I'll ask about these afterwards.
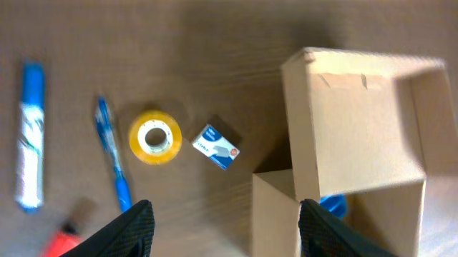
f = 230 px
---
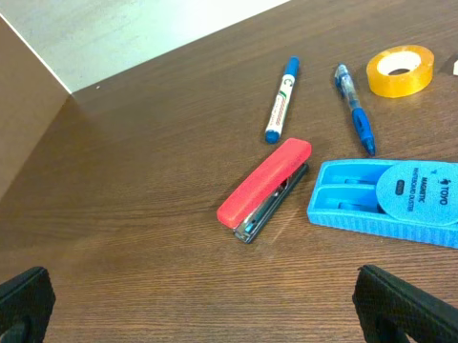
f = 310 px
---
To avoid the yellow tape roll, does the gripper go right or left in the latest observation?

left

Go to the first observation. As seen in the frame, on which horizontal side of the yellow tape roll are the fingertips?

right

